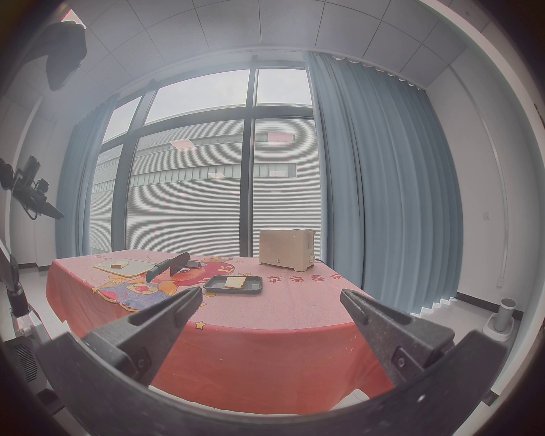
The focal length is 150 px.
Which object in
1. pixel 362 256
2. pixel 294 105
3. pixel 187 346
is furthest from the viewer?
pixel 294 105

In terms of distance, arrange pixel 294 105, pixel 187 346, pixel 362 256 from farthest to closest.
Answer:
pixel 294 105 → pixel 362 256 → pixel 187 346

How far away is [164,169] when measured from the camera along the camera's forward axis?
1207mm

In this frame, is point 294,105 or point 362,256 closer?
point 362,256

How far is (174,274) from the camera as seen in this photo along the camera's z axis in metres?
0.44

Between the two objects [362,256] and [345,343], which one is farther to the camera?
[362,256]

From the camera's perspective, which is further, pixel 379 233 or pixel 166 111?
pixel 166 111

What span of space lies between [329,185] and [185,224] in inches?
48.07

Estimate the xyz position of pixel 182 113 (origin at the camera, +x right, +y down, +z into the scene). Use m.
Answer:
(-0.947, -1.098, 1.205)

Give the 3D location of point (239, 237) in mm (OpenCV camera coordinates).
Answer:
(-249, 142, 1095)

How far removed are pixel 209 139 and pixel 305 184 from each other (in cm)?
95.1

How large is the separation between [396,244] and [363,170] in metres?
0.65

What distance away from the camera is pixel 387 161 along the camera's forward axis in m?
0.98

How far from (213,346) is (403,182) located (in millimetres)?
1517

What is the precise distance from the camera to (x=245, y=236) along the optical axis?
1.10 meters

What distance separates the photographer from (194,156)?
120.3 cm

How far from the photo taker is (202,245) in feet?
3.95

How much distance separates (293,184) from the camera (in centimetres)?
117.3

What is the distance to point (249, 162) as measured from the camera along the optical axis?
1123 millimetres

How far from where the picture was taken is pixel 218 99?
1.21 meters

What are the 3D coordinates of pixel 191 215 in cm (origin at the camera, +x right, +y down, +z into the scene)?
(-71.3, -2.8, 120.6)

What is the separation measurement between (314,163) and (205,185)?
94.1cm

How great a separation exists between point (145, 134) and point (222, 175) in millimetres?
1149
